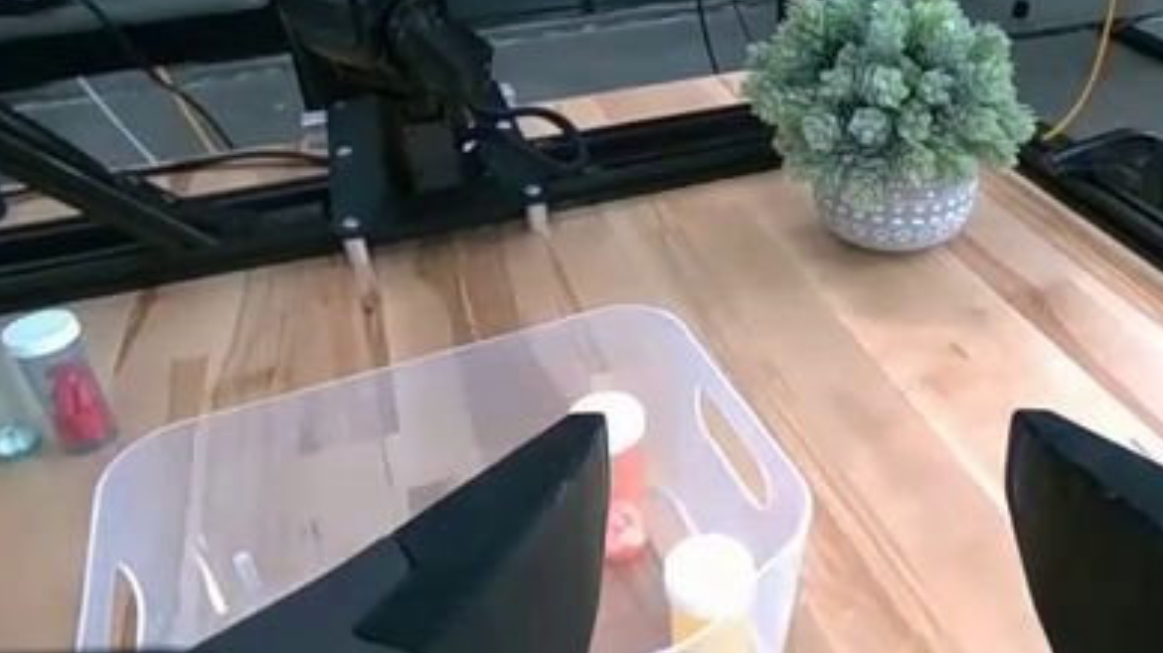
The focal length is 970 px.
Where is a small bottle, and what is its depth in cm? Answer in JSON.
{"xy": [43, 338], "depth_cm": 39.4}
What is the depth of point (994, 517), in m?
0.373
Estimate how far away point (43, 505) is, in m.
0.390
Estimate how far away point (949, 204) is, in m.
0.509
